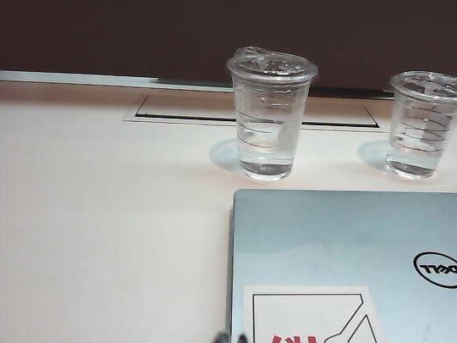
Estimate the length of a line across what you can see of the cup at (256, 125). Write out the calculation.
Real span ≈ 13.4 cm
Endpoints: (244, 171), (276, 52)
Span in the image = √((276 − 244)² + (171 − 52)²) = 123 px
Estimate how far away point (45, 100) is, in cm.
61.3
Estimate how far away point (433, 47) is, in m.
0.670
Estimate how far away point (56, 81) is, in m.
0.680
